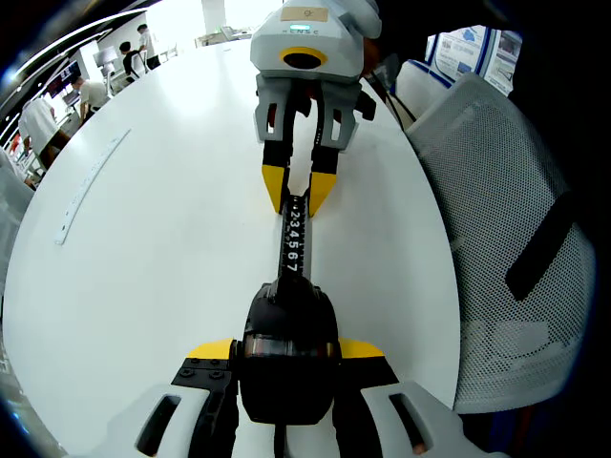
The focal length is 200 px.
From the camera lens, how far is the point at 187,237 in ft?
0.61

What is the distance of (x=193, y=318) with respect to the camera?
154 millimetres

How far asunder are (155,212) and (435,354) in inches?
13.63

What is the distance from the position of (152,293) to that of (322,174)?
0.646 feet

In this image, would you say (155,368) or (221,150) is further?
(221,150)

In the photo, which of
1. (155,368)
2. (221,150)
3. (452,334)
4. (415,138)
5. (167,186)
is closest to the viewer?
(155,368)

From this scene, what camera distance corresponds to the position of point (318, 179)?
0.17 meters

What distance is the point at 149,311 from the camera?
151mm

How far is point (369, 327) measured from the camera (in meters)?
0.16

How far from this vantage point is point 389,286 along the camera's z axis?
0.17 m

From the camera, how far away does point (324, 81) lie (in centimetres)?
12.4

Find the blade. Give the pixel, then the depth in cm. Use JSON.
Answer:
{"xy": [294, 243], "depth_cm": 17.9}

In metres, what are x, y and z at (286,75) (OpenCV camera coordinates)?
(-0.007, -0.135, 0.123)

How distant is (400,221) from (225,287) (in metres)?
0.19

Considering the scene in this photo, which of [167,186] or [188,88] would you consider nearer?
[167,186]

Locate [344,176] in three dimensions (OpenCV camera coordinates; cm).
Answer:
(5.9, -8.0, 22.9)

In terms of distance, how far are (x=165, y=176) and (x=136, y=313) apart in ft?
0.59

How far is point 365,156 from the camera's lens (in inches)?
9.78
